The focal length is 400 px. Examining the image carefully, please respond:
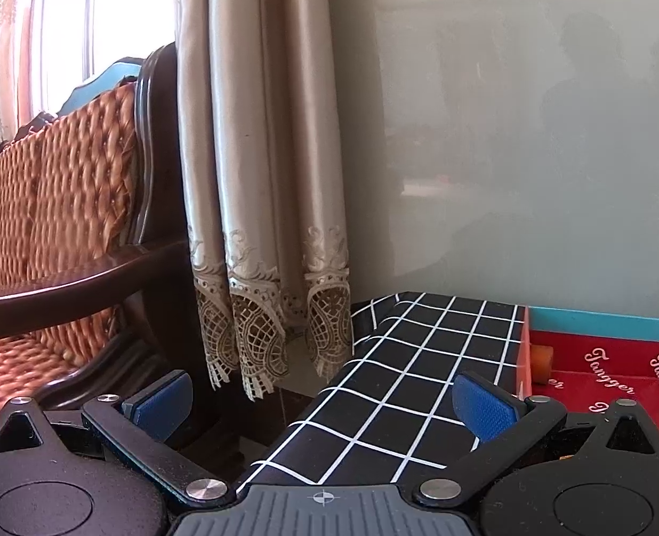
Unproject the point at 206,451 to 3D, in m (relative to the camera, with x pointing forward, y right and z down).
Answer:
(0.627, -0.217, 0.323)

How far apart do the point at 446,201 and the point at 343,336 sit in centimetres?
22.6

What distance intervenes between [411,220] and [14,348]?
2.919 feet

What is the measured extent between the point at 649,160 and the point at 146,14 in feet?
3.481

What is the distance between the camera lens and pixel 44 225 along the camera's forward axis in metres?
0.711

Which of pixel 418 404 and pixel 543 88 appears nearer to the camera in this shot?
pixel 418 404

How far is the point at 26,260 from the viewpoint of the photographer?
0.773 m

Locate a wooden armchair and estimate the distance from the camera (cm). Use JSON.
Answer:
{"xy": [31, 252], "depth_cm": 75.6}

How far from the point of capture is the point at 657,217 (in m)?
0.359

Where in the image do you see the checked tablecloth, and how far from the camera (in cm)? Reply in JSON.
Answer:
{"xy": [410, 380], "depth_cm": 31.3}

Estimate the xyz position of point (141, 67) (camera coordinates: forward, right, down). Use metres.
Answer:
(0.526, -0.297, -0.322)

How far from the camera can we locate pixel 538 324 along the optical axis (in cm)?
29.7

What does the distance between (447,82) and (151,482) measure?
1.668 feet

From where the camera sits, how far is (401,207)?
20.77 inches

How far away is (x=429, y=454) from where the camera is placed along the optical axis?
231 millimetres

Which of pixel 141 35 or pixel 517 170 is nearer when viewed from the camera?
pixel 517 170

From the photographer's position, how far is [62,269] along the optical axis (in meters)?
0.643

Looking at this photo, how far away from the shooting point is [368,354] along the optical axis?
352 mm
